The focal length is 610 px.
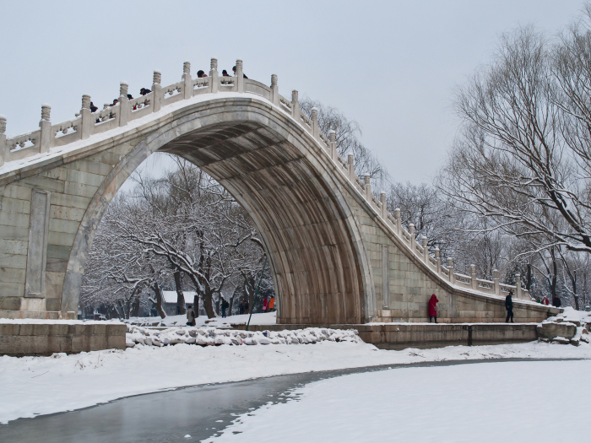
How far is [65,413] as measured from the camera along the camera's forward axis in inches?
313

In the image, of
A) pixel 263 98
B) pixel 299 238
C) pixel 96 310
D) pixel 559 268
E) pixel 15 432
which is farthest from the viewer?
pixel 96 310

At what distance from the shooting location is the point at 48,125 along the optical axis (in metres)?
13.8

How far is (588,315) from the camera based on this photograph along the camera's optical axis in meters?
22.8

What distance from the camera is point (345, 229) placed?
21.5m

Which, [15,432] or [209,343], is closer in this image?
[15,432]

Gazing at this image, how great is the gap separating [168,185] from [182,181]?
2.51 metres

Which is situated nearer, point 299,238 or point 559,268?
point 299,238

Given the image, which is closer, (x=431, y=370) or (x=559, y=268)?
(x=431, y=370)

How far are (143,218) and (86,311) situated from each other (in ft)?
102

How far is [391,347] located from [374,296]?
2532mm

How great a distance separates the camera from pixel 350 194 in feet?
70.8

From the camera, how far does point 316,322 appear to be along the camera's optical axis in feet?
76.2

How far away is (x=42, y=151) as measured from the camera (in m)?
13.7

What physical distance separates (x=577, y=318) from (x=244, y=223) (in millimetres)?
16628

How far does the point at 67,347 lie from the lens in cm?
1211

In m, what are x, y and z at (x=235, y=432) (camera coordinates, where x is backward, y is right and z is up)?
(-6.32, -0.62, -2.18)

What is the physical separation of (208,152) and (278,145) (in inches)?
100

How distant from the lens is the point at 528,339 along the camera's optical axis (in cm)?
2264

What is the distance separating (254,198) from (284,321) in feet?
17.2

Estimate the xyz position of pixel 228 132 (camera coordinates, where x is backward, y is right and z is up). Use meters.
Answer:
(-19.75, -2.12, 2.82)

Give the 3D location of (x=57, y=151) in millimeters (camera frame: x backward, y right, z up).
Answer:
(-13880, -5206, 1534)

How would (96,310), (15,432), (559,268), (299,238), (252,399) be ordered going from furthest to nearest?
(96,310)
(559,268)
(299,238)
(252,399)
(15,432)
